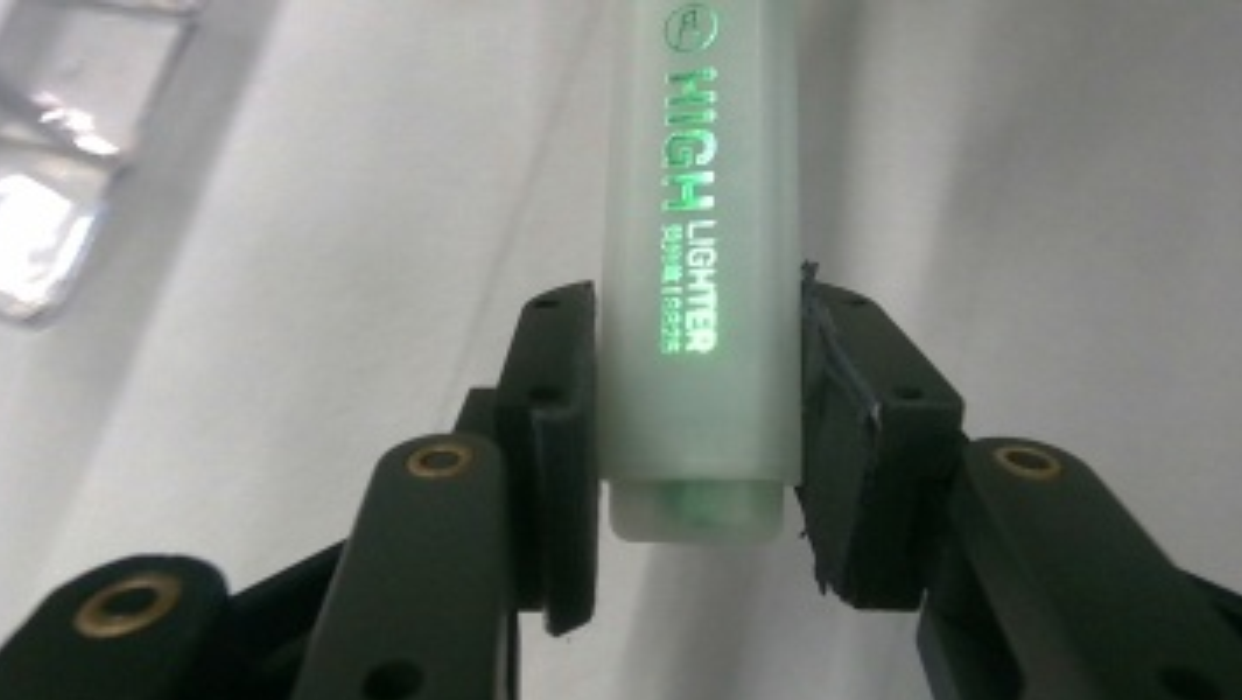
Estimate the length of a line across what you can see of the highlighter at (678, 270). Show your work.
Physical size ~ 2.2 cm
Edges: (602, 269), (798, 272)
Size in the image = sqrt((798 - 602)**2 + (272 - 269)**2) = 196 px
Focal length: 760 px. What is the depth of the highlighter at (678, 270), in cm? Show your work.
Depth = focal length * physical size / size in the image = 760 * 2.2 / 196 = 8.5 cm
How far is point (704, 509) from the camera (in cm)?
8.1
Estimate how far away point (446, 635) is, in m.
0.055
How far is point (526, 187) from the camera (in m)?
0.162
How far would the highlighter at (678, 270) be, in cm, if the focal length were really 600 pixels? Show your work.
Depth = focal length * physical size / size in the image = 600 * 2.2 / 196 = 6.7 cm
